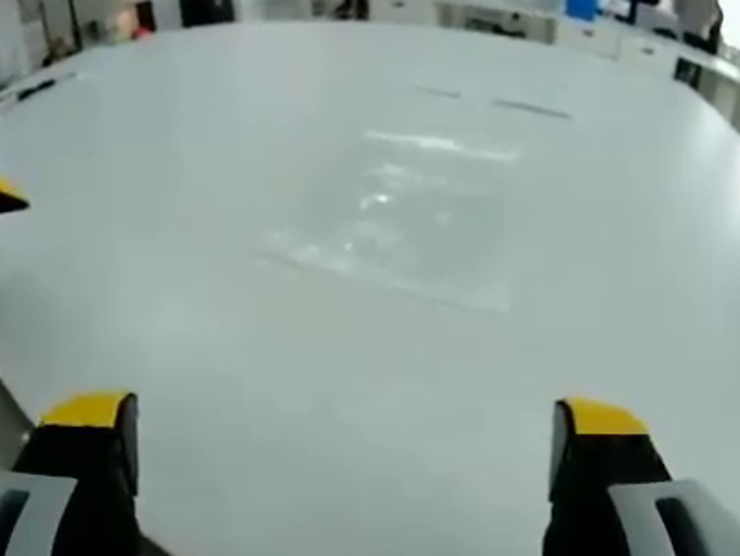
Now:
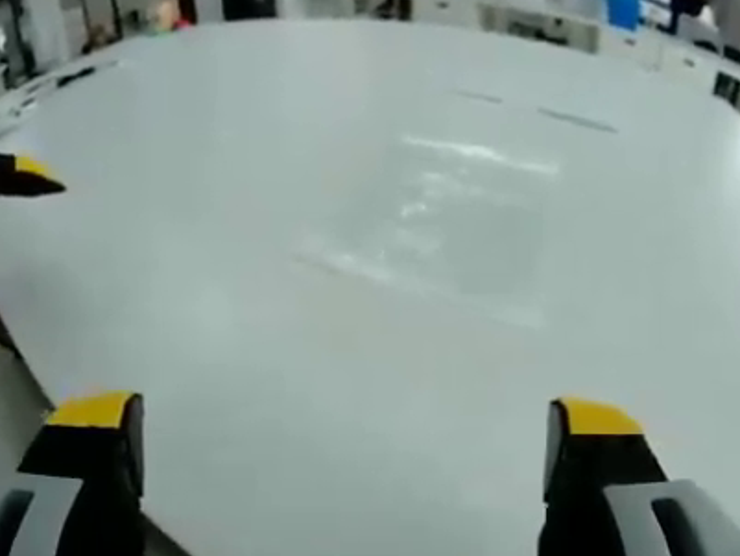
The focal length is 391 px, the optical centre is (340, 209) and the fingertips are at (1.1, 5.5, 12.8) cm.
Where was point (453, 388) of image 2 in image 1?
[426, 379]
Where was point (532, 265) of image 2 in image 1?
[496, 251]
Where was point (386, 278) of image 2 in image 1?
[350, 270]
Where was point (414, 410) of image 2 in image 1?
[389, 403]
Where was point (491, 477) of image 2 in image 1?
[481, 473]
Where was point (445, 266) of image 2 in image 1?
[409, 257]
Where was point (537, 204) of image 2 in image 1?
[500, 192]
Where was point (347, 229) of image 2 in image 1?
[309, 225]
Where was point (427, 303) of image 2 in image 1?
[393, 293]
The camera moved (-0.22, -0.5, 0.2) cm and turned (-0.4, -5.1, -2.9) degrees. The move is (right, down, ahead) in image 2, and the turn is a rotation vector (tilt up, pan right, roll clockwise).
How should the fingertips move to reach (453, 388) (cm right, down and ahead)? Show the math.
Match in image 1: (426, 379)
Lens distortion: too large to triangulate
Depth by eye ≈ 18.3 cm
Right of the camera ≈ 5.9 cm
Down from the camera ≈ 9.4 cm
From the fingertips = (right, down, depth) − fingertips = (5.9, 9.4, 18.3) − (1.1, 5.5, 12.8) = (4.8, 3.9, 5.5) cm
Between the fingers? no
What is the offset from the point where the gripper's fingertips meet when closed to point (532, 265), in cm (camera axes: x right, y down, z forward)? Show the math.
Match in image 1: (496, 251)
Lens distortion: too large to triangulate
Depth by eye ≈ 25.0 cm
Right of the camera ≈ 13.5 cm
Down from the camera ≈ 3.9 cm
From the fingertips = (right, down, depth) − fingertips = (13.5, 3.9, 25.0) − (1.1, 5.5, 12.8) = (12.4, -1.6, 12.2) cm
Between the fingers? no
